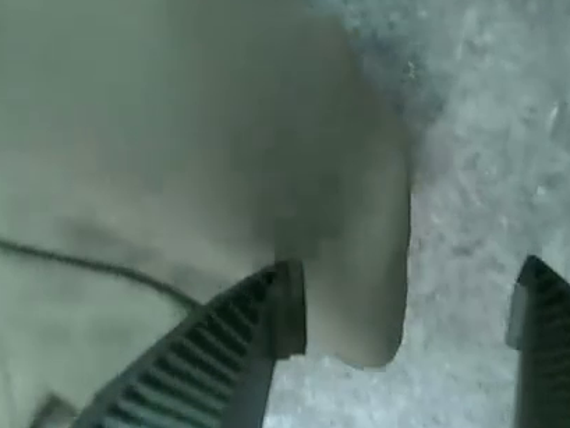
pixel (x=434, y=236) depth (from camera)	0.213 meters
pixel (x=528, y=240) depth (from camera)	0.212 meters
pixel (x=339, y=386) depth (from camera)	0.240 meters
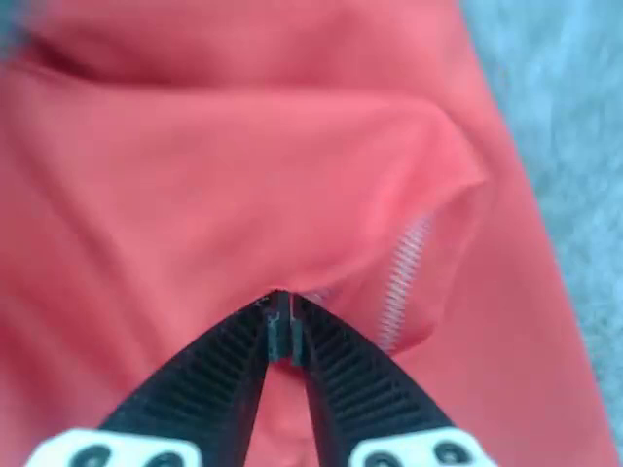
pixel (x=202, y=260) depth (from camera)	0.130 meters
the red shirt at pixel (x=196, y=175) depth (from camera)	0.121 meters
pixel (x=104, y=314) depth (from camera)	0.138 meters
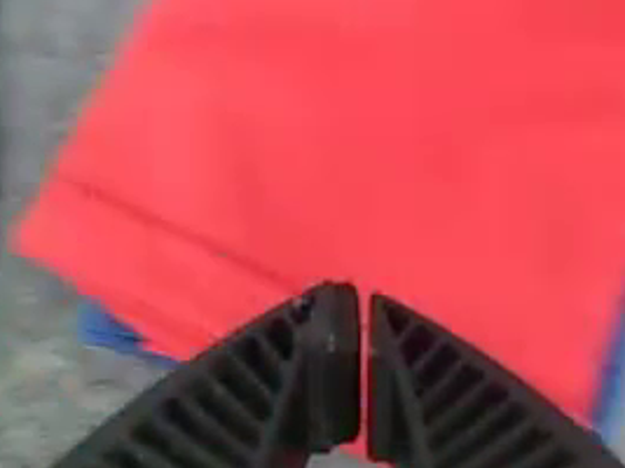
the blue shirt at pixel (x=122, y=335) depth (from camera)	0.263 meters
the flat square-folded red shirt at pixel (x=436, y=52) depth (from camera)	0.251 meters
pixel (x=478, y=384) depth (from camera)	0.113 meters
